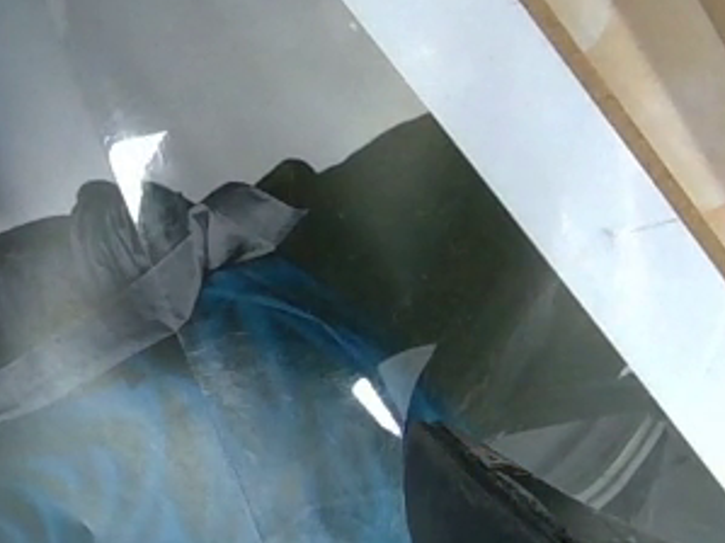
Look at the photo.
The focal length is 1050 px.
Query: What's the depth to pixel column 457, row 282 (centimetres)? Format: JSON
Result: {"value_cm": 14.8}
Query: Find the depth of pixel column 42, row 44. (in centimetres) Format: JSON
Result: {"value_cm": 13.2}
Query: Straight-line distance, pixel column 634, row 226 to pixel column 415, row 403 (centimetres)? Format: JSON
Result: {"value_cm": 3.7}
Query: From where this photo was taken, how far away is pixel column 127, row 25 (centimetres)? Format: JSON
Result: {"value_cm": 13.2}
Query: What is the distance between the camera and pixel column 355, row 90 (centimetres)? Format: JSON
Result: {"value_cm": 13.8}
